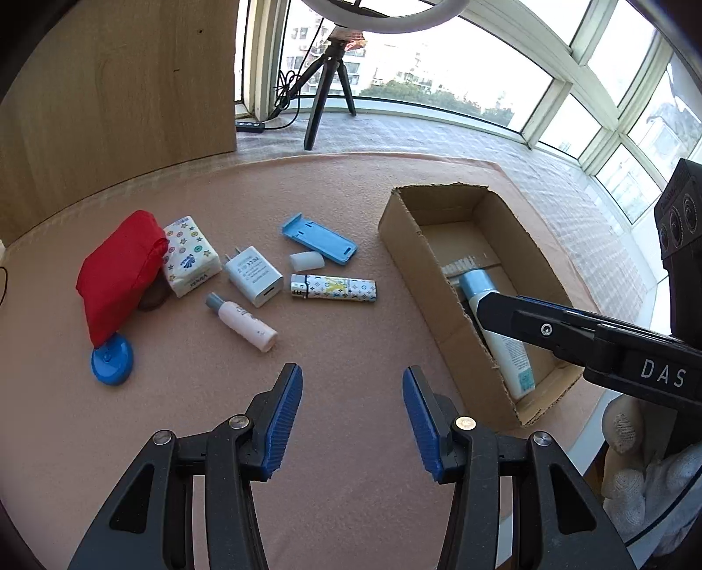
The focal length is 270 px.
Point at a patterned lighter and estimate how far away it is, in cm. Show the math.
Pixel: (303, 286)
Endpoints: (291, 285), (376, 290)
Apparent span = √((376 - 291)² + (290 - 285)²) = 85 px
Real span ≈ 8.0 cm
Depth = focal length · real span / apparent span = 270 · 8.0 / 85 = 25.4 cm
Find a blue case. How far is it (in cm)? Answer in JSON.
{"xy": [306, 232], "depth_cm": 27.8}
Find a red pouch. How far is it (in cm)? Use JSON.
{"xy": [120, 274], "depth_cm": 16.9}
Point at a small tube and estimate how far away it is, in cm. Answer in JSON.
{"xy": [230, 313], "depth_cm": 21.0}
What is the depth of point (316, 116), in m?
0.344
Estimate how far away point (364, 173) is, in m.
0.364
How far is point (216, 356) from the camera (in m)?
0.207
